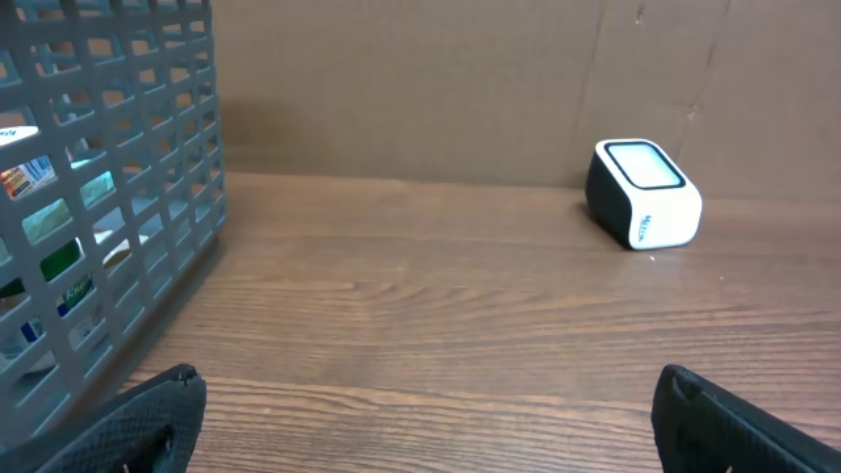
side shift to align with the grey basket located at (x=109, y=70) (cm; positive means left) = 17.2
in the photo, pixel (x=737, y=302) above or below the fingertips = above
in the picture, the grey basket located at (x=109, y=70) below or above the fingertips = above
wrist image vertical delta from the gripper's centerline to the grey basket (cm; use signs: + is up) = 5.2
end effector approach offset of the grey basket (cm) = 17.9
